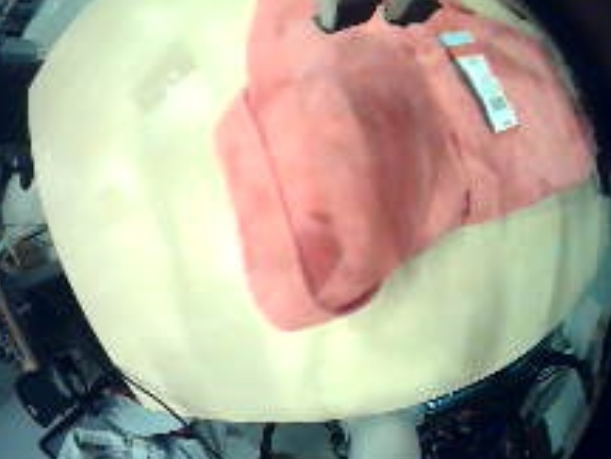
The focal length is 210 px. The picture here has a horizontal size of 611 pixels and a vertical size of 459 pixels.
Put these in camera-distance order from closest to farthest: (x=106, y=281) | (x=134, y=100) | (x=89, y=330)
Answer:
(x=134, y=100) → (x=106, y=281) → (x=89, y=330)

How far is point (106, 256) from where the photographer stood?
0.193 meters

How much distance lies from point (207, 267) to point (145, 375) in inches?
10.15

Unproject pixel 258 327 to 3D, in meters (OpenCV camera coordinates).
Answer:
(-0.043, 0.098, 0.195)

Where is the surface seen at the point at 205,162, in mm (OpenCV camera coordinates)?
(-86, -62, 172)

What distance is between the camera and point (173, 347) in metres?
0.208

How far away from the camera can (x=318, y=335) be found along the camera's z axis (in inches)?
7.59

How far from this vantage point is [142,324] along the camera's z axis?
20.6 centimetres

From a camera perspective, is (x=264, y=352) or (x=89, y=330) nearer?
(x=264, y=352)

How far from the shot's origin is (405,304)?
0.184 metres

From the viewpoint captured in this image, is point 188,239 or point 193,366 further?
point 193,366

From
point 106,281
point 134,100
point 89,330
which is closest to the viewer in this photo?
point 134,100

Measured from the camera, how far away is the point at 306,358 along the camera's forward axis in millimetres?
198

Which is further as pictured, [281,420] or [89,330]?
[89,330]

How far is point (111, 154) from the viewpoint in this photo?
0.564 feet

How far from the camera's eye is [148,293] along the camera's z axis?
19.7cm

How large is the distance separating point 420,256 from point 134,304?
326 millimetres

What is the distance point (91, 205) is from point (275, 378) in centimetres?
32.2

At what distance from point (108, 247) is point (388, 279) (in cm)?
31.8

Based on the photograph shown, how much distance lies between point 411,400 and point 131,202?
1.327 feet

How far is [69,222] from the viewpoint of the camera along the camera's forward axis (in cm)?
18.8

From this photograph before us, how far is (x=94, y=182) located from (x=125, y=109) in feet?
0.336

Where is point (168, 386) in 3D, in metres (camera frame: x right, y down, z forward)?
(-0.201, 0.247, 0.225)
